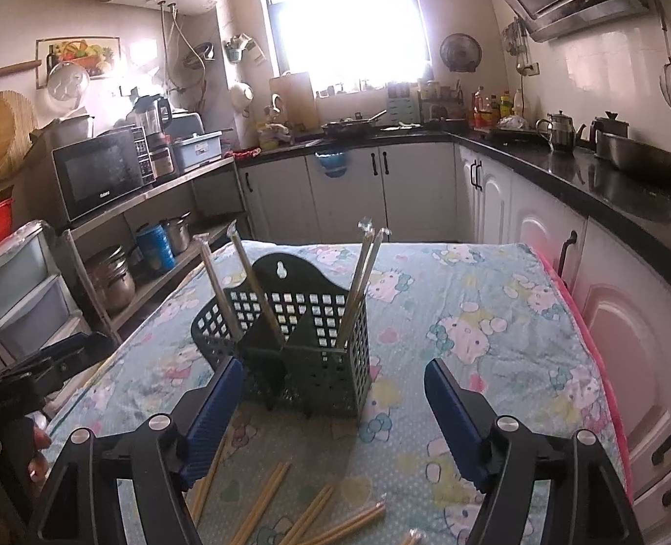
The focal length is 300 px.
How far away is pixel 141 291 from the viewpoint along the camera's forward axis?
999mm

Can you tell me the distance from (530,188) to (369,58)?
178.8 centimetres

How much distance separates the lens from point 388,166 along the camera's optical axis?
60.47 inches

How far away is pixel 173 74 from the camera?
142.8 centimetres

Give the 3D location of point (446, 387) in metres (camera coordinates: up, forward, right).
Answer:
(-0.039, 0.094, 0.039)

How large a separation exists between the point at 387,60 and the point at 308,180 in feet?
3.715

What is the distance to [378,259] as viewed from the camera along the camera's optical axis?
1.967ft

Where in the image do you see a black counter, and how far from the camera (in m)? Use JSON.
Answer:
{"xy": [580, 180], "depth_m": 0.396}

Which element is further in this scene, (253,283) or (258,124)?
(258,124)

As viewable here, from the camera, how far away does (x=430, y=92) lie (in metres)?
1.662

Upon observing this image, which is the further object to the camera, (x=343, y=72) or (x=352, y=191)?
(x=343, y=72)

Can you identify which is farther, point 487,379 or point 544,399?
point 487,379

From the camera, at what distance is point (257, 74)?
182.4 cm

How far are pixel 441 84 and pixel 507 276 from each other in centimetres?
178.2

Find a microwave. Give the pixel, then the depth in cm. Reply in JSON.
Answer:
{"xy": [97, 174], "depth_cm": 76.7}

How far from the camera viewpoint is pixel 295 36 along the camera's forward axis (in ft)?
5.765

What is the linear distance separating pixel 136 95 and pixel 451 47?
6.502 feet

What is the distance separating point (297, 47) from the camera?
1.804m

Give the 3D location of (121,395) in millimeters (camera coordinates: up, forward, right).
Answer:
(-187, 349, -333)
